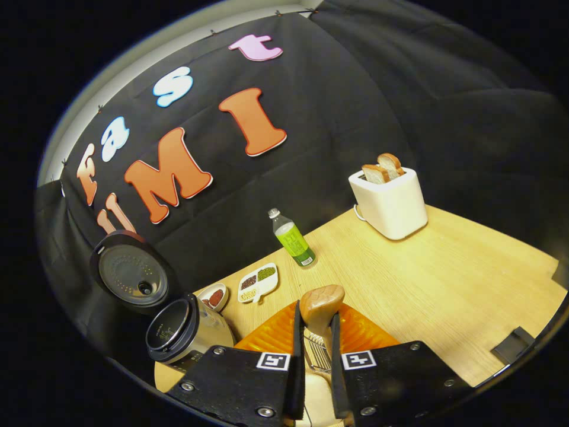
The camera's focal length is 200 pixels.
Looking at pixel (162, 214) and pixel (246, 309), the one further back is pixel (162, 214).
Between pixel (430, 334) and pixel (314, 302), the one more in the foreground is pixel (314, 302).
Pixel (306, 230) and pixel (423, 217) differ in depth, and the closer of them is pixel (423, 217).
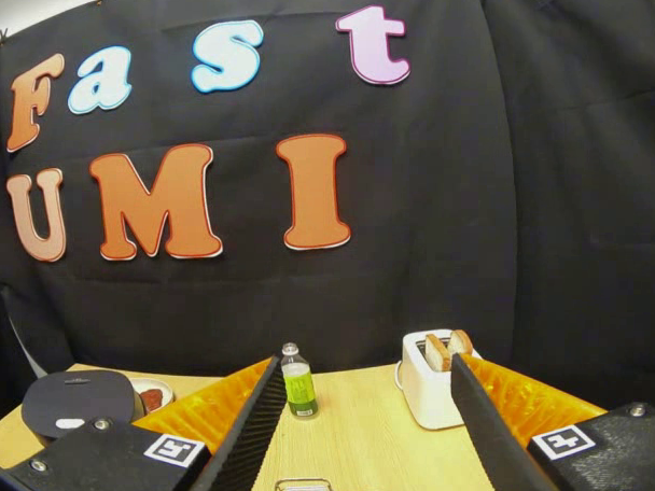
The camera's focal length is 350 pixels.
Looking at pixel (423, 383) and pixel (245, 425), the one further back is pixel (423, 383).
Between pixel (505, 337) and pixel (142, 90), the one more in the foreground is pixel (142, 90).
